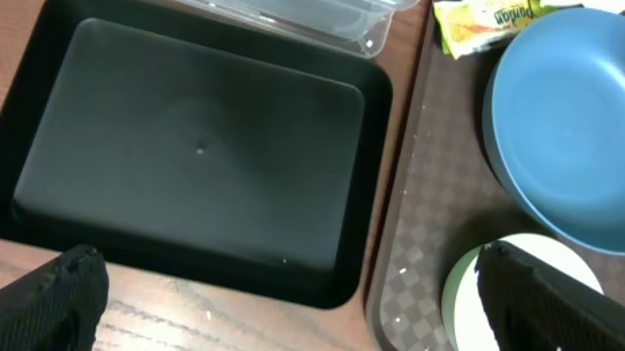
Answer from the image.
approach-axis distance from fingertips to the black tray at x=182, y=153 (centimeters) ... 22.3
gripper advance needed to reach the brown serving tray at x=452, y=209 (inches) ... 8.7
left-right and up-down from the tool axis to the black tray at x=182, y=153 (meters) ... 0.084 left / 0.108 down
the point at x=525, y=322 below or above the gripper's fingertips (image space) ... below
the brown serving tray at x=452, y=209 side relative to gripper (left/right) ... right
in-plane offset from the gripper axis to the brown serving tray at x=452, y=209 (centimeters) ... 13.5 right / 16.1 down
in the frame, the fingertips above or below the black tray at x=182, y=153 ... below
